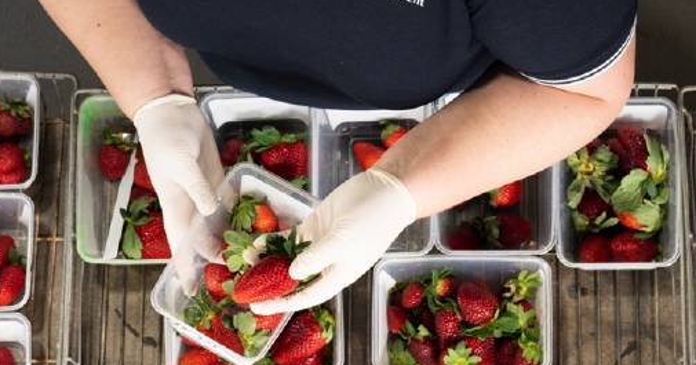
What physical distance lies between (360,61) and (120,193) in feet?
2.97

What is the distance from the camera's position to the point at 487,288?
2.60m

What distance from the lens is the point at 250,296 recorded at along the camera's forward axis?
224 centimetres

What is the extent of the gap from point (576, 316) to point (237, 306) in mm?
696

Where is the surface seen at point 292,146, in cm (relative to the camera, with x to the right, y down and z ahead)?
(-11, -7, 267)

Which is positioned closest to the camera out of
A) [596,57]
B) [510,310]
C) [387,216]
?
[596,57]

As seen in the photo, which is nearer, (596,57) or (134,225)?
(596,57)

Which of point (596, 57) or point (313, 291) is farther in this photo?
point (313, 291)

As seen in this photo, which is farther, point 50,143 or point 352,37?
point 50,143

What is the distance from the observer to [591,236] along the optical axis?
2637mm

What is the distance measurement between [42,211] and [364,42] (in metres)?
1.20

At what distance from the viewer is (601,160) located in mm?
2598

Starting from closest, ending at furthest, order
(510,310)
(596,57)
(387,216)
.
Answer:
(596,57) → (387,216) → (510,310)

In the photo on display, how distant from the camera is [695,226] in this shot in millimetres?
2670

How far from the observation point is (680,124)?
8.57 ft

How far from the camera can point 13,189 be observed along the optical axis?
2754 mm

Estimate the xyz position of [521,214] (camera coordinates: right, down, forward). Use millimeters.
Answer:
(360, 65, 2741)

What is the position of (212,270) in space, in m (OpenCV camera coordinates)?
(-0.24, 0.15, 2.34)

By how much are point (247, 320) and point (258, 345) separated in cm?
7

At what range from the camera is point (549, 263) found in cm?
260

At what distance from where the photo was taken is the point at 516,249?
264 centimetres

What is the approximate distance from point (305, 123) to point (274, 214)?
0.95 ft

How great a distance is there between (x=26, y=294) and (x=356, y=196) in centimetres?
88
